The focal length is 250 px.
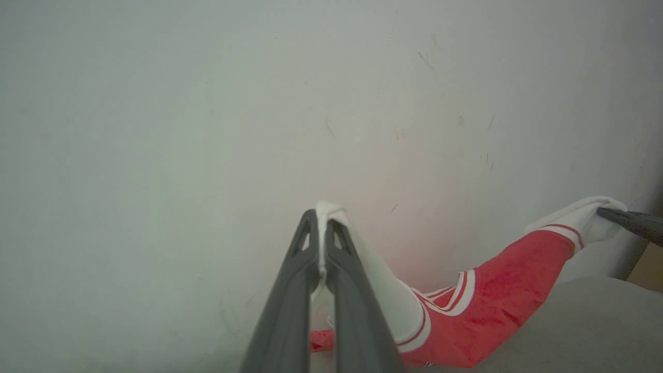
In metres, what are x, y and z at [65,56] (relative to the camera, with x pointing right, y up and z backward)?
(-0.220, 0.105, -0.199)

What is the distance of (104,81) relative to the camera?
214mm

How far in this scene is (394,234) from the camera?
1.252 feet

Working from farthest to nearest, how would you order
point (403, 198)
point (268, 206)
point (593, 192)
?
point (593, 192), point (403, 198), point (268, 206)

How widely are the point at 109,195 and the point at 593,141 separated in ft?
2.564

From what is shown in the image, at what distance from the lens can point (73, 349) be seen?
0.281m

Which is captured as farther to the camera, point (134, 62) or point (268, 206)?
point (268, 206)

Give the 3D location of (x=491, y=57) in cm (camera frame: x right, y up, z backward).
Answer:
(22.1, 16.9, -33.7)

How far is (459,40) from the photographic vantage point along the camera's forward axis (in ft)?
1.026

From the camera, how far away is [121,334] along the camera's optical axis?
0.296 metres

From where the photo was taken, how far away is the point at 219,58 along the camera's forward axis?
0.779ft

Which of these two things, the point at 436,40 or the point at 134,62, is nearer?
the point at 134,62

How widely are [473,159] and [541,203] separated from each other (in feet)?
0.750

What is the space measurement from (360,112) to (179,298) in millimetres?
311

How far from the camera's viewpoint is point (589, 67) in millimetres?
411

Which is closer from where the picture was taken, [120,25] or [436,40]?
[120,25]

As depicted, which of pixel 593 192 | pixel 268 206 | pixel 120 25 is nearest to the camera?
pixel 120 25

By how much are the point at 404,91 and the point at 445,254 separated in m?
0.288

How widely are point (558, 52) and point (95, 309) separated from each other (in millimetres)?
718

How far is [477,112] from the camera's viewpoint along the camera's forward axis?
358mm

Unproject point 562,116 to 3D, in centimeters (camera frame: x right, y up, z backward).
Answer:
(40.5, 11.5, -42.4)

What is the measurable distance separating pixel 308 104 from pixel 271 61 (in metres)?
0.056

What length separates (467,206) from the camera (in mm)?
414
